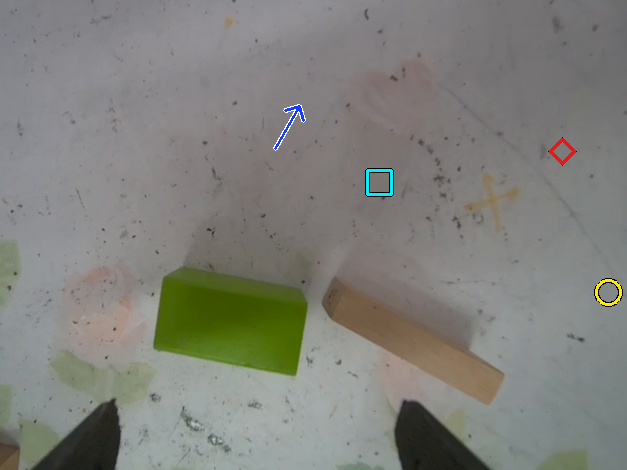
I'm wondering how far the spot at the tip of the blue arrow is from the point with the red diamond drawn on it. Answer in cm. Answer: 12.6
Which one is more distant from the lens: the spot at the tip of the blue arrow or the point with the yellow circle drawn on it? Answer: point with the yellow circle drawn on it
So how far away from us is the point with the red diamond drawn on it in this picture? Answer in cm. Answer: 17.6
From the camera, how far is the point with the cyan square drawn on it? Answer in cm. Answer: 16.5
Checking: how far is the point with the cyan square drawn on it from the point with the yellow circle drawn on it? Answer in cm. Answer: 12.1
